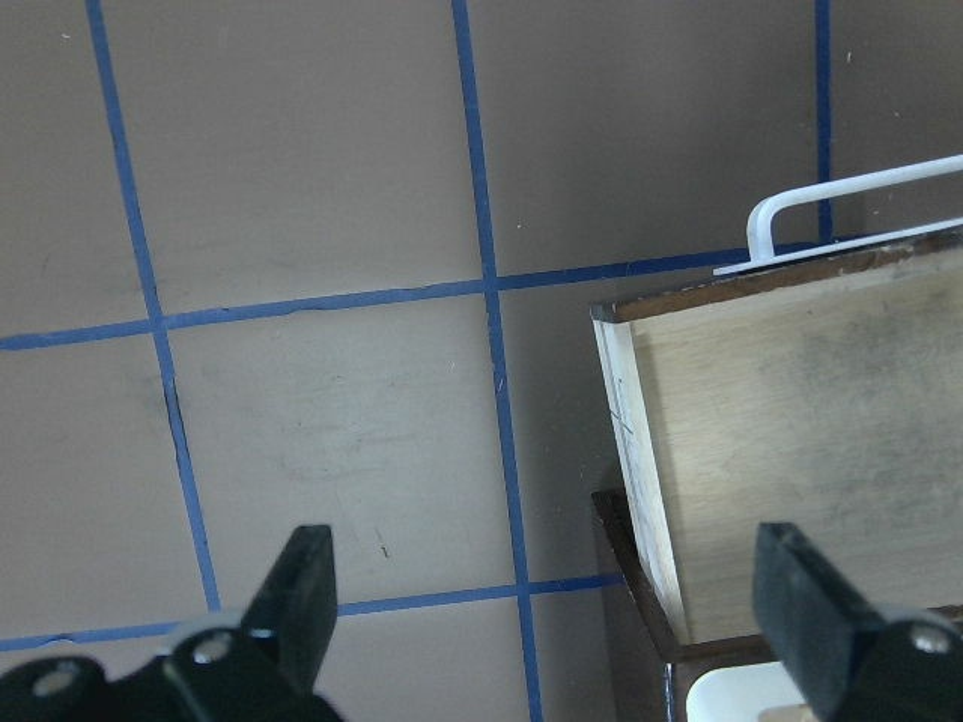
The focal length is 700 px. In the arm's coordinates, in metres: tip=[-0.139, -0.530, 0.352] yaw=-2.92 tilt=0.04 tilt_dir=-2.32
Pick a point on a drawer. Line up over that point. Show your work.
Drawer: pixel (796, 423)
Where the gripper would land: (503, 324)
Error right in the image ≈ 0.160 m
Error up in the image ≈ -0.043 m
Image right, in the arm's axes = (cos(yaw), sin(yaw)) = (cos(-2.92), sin(-2.92)) = (-0.976, -0.220)
Image up, in the arm's axes = (-sin(yaw), cos(yaw)) = (0.220, -0.976)
Move = error right × image right + error up × image up = 0.160 × (-0.976, -0.220) + (-0.043) × (0.220, -0.976) = (-0.166, 0.007) m
Goal = tip + move = (-0.139, -0.530) + (-0.166, 0.007) = (-0.305, -0.523) m
Length of the move = √((-0.166)² + 0.007²) = 0.166 m
Already lined up (within 0.02 m)? 0.166 ≥ 0.02, so no
